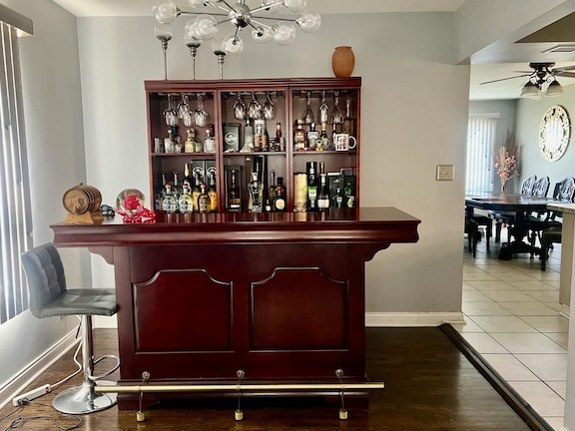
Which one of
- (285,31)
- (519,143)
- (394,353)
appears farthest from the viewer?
(519,143)

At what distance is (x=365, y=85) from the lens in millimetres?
3554

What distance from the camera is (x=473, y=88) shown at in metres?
7.49

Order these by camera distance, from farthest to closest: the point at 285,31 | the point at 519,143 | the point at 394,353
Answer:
the point at 519,143 > the point at 394,353 > the point at 285,31

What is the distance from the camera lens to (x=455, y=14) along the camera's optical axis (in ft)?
11.5

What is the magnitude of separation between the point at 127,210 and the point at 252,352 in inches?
39.6

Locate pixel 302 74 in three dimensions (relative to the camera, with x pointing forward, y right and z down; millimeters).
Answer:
(3538, 123, -1135)

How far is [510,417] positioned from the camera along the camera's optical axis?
2.38 metres

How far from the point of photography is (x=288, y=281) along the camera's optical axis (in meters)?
2.33

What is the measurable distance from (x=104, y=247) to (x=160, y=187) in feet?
4.36

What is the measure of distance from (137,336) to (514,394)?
2.16 m

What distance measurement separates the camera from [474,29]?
10.4 ft

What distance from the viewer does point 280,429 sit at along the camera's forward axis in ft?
7.35

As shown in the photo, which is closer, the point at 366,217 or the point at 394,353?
the point at 366,217

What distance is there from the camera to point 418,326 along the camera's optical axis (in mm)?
3721

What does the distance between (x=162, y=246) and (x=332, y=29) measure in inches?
90.4

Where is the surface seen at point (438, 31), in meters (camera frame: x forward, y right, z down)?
(3.53, 1.20, -1.47)

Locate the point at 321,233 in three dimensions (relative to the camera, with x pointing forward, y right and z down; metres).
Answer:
(2.19, 0.17, 0.09)

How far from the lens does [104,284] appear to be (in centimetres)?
376

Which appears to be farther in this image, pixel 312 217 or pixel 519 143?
pixel 519 143

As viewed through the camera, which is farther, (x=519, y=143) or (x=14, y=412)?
(x=519, y=143)

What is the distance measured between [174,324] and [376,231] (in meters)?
1.18

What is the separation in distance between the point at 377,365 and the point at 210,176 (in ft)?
6.20
